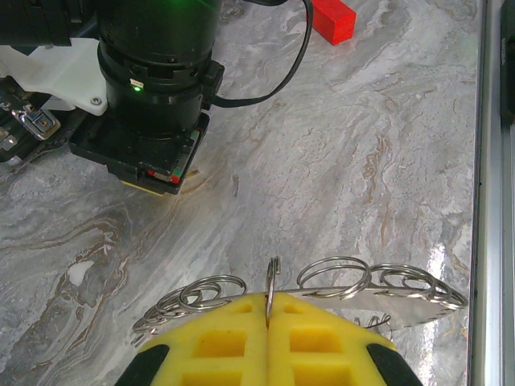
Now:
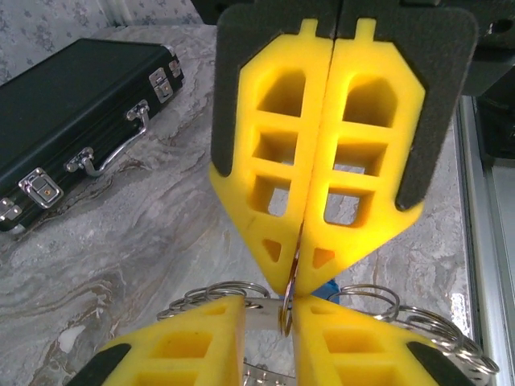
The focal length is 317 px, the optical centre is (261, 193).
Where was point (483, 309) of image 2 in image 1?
[483, 264]
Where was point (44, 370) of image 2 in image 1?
[56, 300]
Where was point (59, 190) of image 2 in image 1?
[55, 122]
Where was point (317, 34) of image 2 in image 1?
moved
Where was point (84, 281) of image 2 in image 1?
[89, 218]
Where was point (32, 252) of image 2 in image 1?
[32, 186]
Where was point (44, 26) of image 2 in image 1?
out of view
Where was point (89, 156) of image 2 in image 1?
hidden
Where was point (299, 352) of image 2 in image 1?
on the gripper
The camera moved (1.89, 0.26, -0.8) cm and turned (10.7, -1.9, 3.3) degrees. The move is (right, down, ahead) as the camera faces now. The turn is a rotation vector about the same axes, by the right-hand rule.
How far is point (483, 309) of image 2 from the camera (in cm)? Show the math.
Same point in image 1: (483, 264)
Lens distortion: small
Corrected for the turn = (483, 264) rotated by (-10.7, 1.9, -3.3) degrees = (519, 318)
Disparity in x = 519 − 483 = 36 px
Pixels from centre = 519 − 261 = 258 px
Depth = (focal length × move right − pixels from centre × move ahead) ÷ disparity = (317 × 1.89 − 258 × (-0.8)) ÷ 36 = (599.13 − (-206.4)) ÷ 36 = 805.53 ÷ 36 = 22.4 cm
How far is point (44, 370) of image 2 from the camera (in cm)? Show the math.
Same point in image 1: (56, 300)
Lens distortion: small
Corrected for the turn = (56, 300) rotated by (-10.7, 1.9, -3.3) degrees = (62, 381)
Disparity in x = 62 − 44 = 18 px
Pixels from centre = 62 − 261 = -199 px
Depth = (focal length × move right − pixels from centre × move ahead) ÷ disparity = (317 × 1.89 − (-199) × (-0.8)) ÷ 18 = (599.13 − 159.2) ÷ 18 = 439.93 ÷ 18 = 24.4 cm
